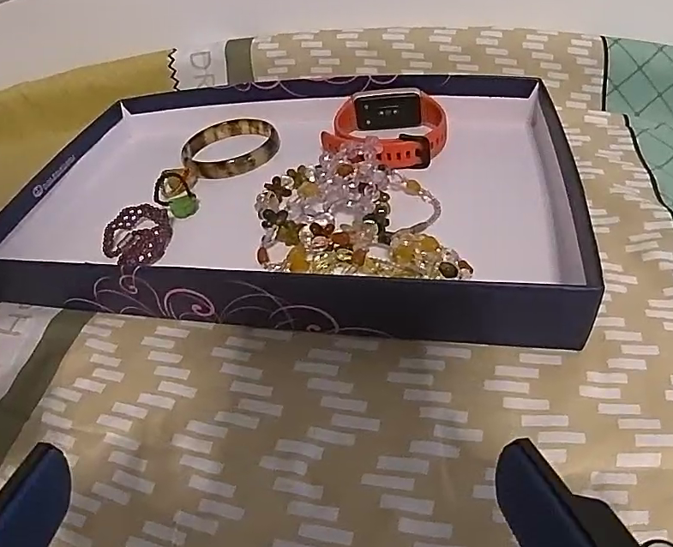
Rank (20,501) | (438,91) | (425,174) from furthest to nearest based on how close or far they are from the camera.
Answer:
(438,91)
(425,174)
(20,501)

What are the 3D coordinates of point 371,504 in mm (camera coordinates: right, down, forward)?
(12, 69, 147)

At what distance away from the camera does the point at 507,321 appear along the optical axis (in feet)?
0.584

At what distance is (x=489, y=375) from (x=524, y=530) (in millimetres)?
86

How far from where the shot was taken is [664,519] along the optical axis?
4.92 inches

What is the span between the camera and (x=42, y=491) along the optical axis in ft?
0.286

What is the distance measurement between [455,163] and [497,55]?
0.132 metres

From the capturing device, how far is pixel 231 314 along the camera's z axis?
20.6 cm

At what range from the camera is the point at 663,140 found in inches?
10.85

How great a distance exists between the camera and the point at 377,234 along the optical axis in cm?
23.3

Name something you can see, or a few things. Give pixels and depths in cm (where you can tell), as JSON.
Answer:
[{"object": "orange watch band", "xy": [392, 123]}, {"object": "amber bangle", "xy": [234, 148]}, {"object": "green stone", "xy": [181, 200], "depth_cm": 27.3}, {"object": "dark blue tray", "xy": [320, 309], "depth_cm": 19.3}, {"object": "cloth", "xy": [276, 518], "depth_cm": 14.6}, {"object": "purple bead bracelet", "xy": [139, 239]}]

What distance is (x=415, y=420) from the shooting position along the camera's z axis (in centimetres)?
16.9

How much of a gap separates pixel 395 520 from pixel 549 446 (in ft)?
0.179

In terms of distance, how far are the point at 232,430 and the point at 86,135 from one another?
0.254 m

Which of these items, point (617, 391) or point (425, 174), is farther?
point (425, 174)

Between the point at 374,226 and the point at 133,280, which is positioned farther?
the point at 374,226

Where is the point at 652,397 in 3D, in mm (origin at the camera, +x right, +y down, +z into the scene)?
(113, 42, 159)

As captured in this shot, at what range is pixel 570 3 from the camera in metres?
0.330
